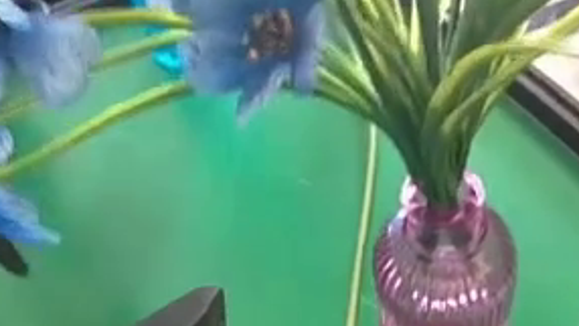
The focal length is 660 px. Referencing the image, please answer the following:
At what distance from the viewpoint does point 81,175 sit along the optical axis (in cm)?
47.3

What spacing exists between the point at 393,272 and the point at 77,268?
8.99 inches

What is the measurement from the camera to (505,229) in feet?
0.851

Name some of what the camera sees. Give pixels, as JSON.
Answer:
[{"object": "loose stem", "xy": [361, 239]}]

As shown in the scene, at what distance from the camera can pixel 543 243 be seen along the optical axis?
36.2 cm

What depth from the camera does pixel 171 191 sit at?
0.446 m

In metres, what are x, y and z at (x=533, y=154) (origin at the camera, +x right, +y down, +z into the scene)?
(0.157, -0.005, 0.409)

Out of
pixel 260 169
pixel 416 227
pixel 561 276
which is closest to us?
pixel 416 227

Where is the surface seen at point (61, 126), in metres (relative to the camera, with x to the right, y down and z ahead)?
(-0.168, -0.026, 0.514)

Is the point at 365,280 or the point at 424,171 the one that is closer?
the point at 424,171

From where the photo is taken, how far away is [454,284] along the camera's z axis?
0.250 metres

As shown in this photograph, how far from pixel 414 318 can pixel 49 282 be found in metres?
0.246

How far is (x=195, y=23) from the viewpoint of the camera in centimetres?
12.1

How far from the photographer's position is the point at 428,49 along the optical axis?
177 millimetres

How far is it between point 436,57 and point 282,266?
23.2cm

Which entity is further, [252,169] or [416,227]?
[252,169]

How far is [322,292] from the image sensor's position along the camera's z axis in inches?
14.53
